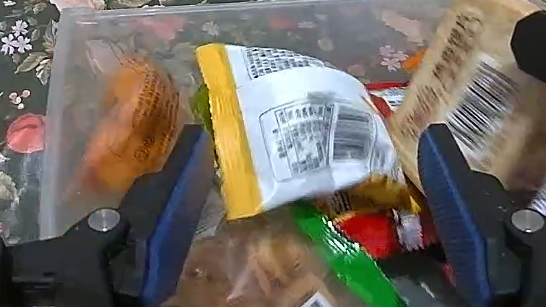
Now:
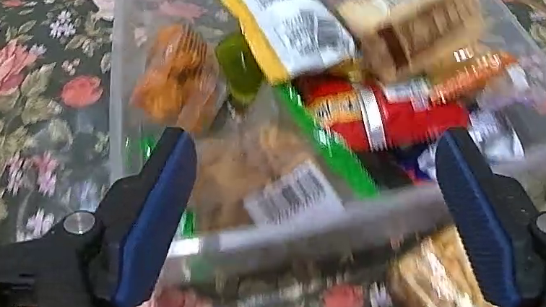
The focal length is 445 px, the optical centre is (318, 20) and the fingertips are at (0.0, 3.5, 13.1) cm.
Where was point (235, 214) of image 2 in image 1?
out of view
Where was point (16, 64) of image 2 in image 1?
out of view
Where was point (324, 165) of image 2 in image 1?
[338, 287]
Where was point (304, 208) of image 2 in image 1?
out of view
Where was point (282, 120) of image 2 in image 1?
[278, 228]
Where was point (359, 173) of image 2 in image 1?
[387, 293]
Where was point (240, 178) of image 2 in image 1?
out of view
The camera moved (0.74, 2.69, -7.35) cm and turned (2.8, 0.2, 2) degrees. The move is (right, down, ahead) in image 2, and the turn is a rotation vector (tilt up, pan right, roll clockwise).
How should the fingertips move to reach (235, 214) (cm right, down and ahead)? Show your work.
Match in image 1: out of view, so can't triangulate
Depth by eye: about 17.2 cm
Right of the camera: about -3.5 cm
Down from the camera: about 8.2 cm
From the fingertips = (right, down, depth) - fingertips = (-3.5, 8.2, 17.2) - (0.0, 3.5, 13.1) = (-3.5, 4.7, 4.1) cm
Between the fingers? no
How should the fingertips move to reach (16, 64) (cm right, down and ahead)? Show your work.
Match in image 1: out of view, so can't triangulate
Depth by eye: about 26.6 cm
Right of the camera: about -21.9 cm
Down from the camera: about 3.2 cm
From the fingertips = (right, down, depth) - fingertips = (-21.9, 3.2, 26.6) - (0.0, 3.5, 13.1) = (-21.9, -0.3, 13.5) cm
Between the fingers? no
